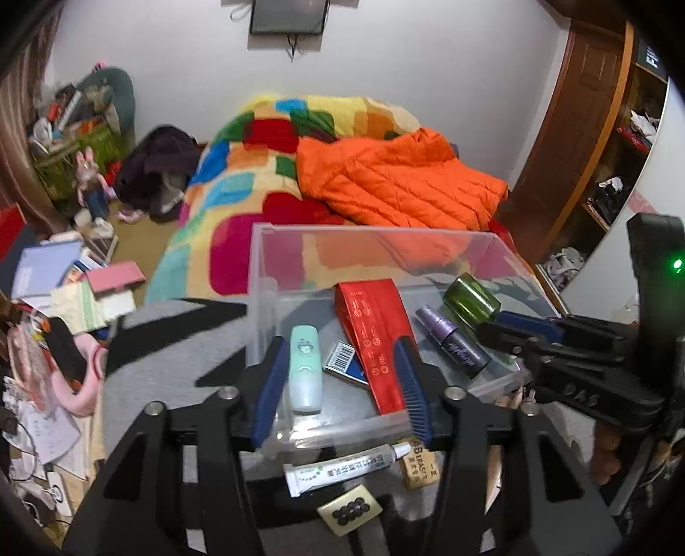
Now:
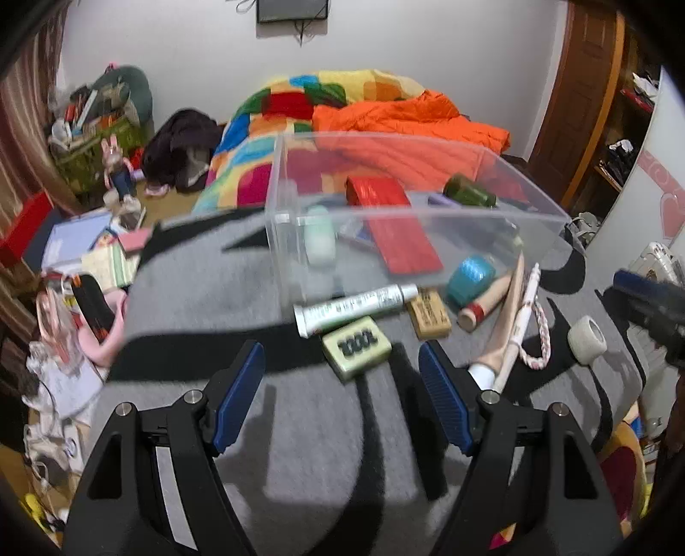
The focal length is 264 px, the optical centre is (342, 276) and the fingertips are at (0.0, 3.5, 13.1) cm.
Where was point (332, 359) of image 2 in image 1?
[327, 524]
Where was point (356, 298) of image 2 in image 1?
[348, 463]
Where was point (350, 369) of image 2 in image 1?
[344, 533]
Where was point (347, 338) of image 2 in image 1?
[342, 508]
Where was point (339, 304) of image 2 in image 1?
[331, 468]
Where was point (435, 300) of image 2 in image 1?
[427, 452]
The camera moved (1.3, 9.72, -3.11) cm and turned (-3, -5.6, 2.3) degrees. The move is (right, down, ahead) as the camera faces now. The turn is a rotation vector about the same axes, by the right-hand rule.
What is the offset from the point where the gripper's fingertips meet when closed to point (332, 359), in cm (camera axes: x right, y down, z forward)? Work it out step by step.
In image 1: (327, 524)
Lens distortion: too large to triangulate
Depth ≈ 14.6 cm
Right of the camera ≈ -0.6 cm
Down from the camera ≈ 4.8 cm
Offset = (right, down, depth) − fingertips = (-0.6, 4.8, 14.6) − (0.0, 3.5, 13.1) = (-0.6, 1.3, 1.5) cm
Would closing now pinch that exact spot? maybe
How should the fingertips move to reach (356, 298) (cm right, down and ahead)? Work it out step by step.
In image 1: (348, 463)
Lens distortion: too large to triangulate
Depth ≈ 17.4 cm
Right of the camera = (x − centre x) × depth ÷ focal length = (356 − 342) × 17.4 ÷ 264 = 0.9 cm
Down from the camera = (y − centre y) × depth ÷ focal length = (298 − 276) × 17.4 ÷ 264 = 1.4 cm
Offset = (right, down, depth) − fingertips = (0.9, 1.4, 17.4) − (0.0, 3.5, 13.1) = (0.9, -2.1, 4.3) cm
Would closing now pinch that exact spot? no
